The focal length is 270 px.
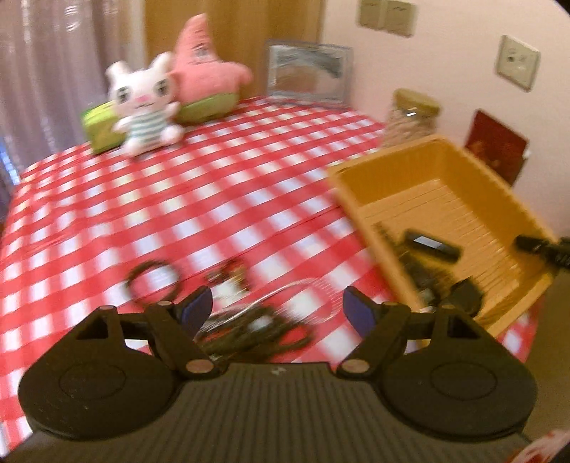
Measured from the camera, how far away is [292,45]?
1.787 feet

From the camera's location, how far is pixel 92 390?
0.137 feet

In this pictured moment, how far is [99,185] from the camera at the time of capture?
1.194 ft

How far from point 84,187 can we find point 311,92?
55.2 centimetres

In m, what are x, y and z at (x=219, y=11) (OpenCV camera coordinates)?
(-0.134, -0.495, 0.454)

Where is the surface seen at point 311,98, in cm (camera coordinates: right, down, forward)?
(8.4, -32.1, 61.7)

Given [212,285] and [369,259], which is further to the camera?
[369,259]

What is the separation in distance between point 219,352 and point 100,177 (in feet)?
1.203

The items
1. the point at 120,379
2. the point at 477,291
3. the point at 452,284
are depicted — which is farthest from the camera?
the point at 452,284

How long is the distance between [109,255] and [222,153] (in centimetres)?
25.9

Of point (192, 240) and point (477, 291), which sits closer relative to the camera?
point (477, 291)

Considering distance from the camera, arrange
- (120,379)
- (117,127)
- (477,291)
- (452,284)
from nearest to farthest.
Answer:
(120,379) < (477,291) < (452,284) < (117,127)

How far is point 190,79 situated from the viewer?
0.443m

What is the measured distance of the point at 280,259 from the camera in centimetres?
28.9

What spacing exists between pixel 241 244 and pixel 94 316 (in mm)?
228

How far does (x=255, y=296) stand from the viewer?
0.837 ft

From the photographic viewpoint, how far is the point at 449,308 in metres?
0.084

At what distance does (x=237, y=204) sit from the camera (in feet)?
1.147

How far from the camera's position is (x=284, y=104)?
62.5 cm

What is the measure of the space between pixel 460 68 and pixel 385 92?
21.9cm

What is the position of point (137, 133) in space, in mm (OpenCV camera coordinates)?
(-249, -163, 402)

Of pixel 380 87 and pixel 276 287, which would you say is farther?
pixel 380 87

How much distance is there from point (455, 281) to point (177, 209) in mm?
359
